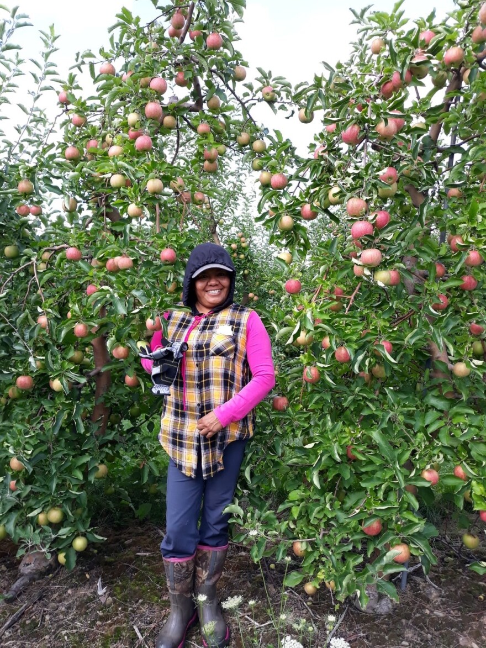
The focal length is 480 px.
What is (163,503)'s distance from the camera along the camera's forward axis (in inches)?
115

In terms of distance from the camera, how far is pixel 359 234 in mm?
1630

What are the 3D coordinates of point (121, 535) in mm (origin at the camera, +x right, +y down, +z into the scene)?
(-704, 1228, 2760)

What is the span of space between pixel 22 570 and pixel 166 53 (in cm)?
268

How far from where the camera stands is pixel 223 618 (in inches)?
82.1

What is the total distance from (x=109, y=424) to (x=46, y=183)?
131 cm

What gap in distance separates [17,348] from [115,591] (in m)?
1.27

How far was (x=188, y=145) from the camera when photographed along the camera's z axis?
443 cm

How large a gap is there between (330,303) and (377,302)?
0.22m

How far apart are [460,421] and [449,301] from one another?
1.43 ft

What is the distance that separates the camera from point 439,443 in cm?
172

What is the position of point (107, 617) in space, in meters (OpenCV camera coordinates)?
(-0.61, 1.34, 2.16)

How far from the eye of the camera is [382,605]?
2150mm

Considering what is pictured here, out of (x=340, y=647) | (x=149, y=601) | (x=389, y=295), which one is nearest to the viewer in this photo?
(x=340, y=647)

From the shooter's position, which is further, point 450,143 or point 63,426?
point 63,426

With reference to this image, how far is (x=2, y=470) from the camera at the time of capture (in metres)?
2.29

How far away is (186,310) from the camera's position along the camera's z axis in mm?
2006

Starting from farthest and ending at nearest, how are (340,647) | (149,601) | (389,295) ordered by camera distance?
1. (149,601)
2. (389,295)
3. (340,647)

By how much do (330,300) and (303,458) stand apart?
675 mm

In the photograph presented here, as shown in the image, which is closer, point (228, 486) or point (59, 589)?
point (228, 486)

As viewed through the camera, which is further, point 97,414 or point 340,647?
point 97,414

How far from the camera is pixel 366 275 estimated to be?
5.66 ft

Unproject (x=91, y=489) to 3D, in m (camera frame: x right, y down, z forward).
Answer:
(-0.93, 1.02, 2.94)
